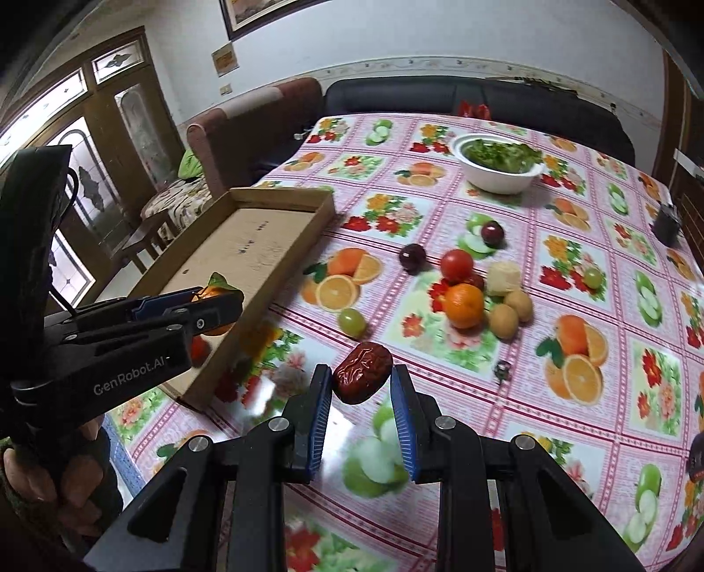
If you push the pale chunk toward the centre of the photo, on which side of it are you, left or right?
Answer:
right
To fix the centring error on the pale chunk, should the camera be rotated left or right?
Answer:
right
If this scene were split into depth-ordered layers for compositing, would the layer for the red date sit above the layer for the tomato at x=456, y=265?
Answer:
yes
